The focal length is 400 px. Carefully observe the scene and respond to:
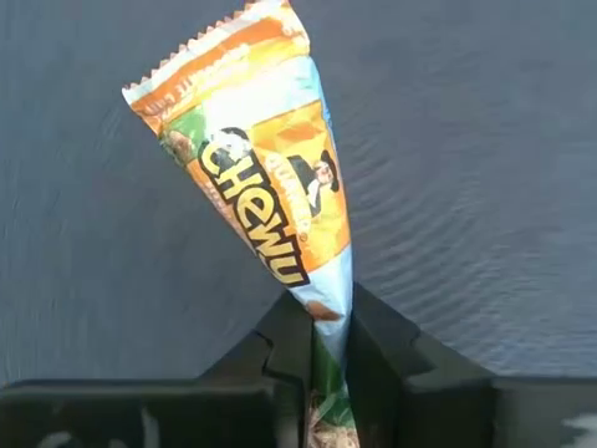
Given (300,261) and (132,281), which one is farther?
(132,281)

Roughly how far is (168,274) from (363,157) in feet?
0.27

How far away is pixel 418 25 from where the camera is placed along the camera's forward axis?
0.14 m

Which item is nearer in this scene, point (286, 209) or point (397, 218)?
point (286, 209)

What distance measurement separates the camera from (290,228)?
78 millimetres

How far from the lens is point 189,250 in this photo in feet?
0.48

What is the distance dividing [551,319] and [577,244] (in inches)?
1.12

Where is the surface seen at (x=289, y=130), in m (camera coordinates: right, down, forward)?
(-0.002, -0.018, 0.077)

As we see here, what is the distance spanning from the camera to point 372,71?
0.467 feet

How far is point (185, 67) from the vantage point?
0.243 ft

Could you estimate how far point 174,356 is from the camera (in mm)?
150

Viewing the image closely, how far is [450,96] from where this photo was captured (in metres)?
0.14

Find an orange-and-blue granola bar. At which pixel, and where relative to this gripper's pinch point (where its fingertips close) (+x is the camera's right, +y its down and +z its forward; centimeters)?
[255, 187], offset (-1.4, -2.6, -3.3)

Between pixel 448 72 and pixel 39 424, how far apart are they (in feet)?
0.49

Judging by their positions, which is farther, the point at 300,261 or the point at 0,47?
the point at 0,47

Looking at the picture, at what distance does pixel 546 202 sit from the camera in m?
0.15

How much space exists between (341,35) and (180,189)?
3.08 inches

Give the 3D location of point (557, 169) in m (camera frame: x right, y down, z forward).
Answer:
(0.091, -0.019, 0.145)
